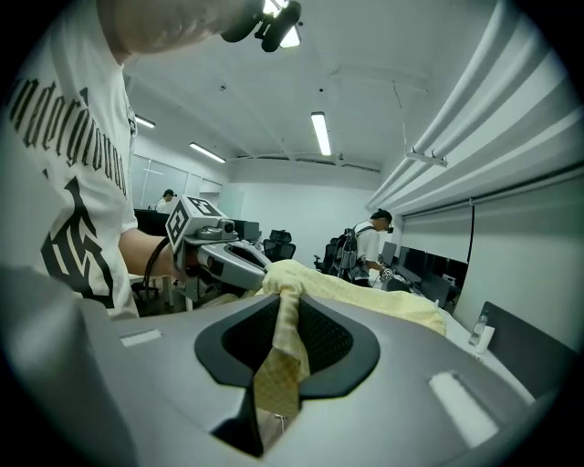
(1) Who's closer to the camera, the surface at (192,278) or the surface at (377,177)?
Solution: The surface at (192,278).
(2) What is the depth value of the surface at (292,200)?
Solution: 4.07 metres.
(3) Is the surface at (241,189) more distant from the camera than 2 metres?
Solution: Yep.
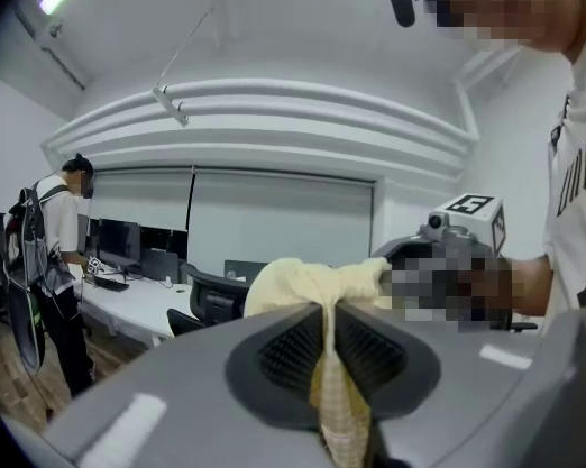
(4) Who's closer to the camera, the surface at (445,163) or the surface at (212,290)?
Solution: The surface at (212,290).
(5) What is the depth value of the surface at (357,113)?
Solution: 0.91 metres.
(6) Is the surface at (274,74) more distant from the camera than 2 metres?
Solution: Nope.
